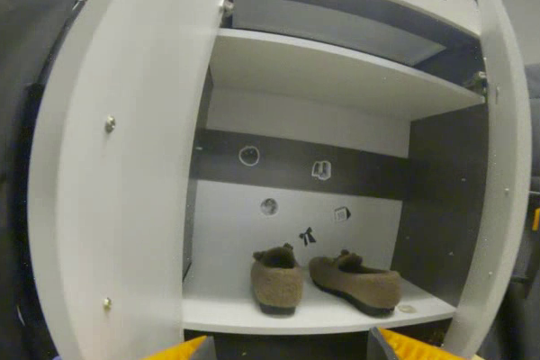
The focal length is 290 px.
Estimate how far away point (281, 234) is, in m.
0.675
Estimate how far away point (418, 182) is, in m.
0.647
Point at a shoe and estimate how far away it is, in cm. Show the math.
Position in the image: (277, 277)
Edge pixels: (252, 289), (303, 274)
Size in pixels = √((303 − 252)² + (289 − 274)²) = 53 px
Real size ≈ 8.9 cm
Distance from the camera = focal length × real size / size in pixels = 290 × 8.9 / 53 = 48.7 cm
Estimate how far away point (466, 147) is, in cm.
48.9
